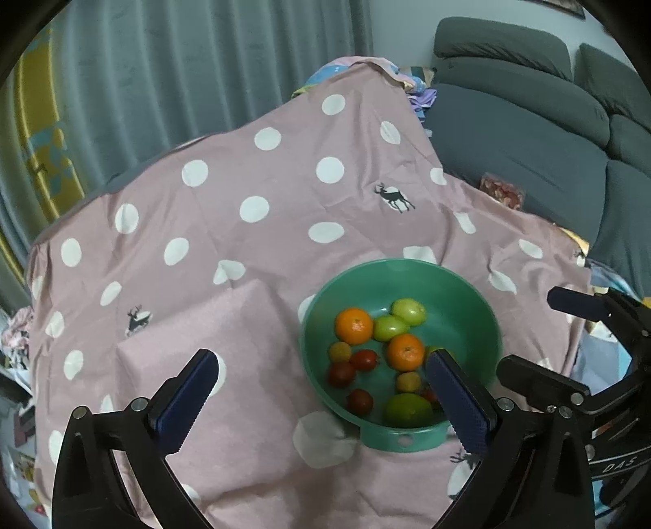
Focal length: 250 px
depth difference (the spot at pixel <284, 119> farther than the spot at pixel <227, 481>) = 359 mm
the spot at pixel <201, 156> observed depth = 505 mm
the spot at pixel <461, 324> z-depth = 273 mm
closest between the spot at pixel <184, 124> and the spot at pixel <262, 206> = the spot at pixel <262, 206>
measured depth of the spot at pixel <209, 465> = 203 mm
